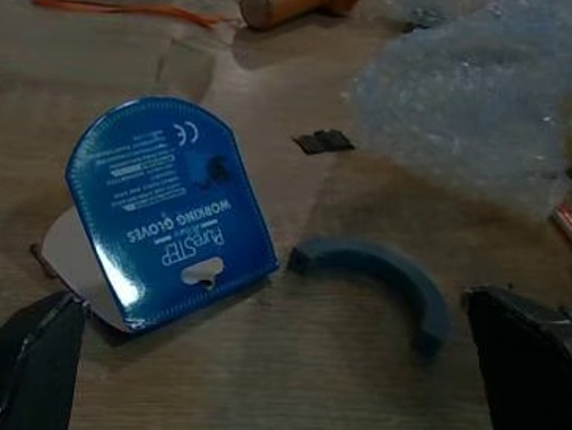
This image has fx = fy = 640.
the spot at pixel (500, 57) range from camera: 11.5 inches.
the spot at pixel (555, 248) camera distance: 12.5 inches.
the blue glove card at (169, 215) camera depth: 9.1 inches.
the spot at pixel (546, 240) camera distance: 12.6 inches.
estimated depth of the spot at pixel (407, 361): 9.4 inches.
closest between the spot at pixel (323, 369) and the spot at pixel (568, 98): The spot at pixel (323, 369).
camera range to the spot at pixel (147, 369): 8.1 inches.
